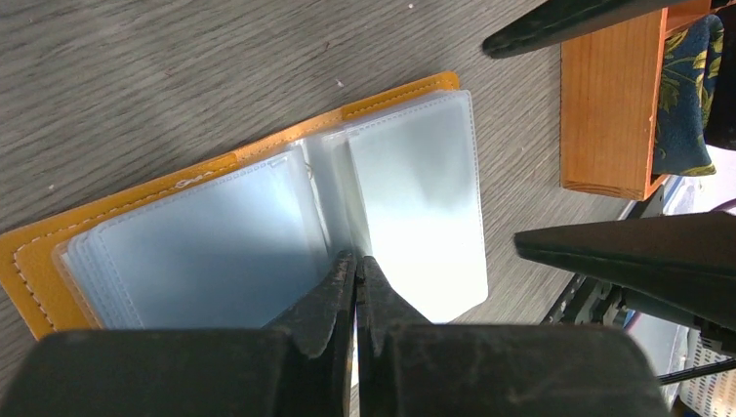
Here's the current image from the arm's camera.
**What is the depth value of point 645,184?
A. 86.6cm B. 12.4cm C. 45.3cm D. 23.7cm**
D. 23.7cm

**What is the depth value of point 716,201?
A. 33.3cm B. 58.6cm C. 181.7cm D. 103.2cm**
B. 58.6cm

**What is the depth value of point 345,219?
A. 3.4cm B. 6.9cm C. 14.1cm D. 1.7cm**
C. 14.1cm

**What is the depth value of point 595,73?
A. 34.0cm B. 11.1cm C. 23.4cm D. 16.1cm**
C. 23.4cm

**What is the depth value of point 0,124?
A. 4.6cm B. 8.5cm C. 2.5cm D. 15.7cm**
B. 8.5cm

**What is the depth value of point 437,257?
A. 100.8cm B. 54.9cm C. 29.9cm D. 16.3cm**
D. 16.3cm

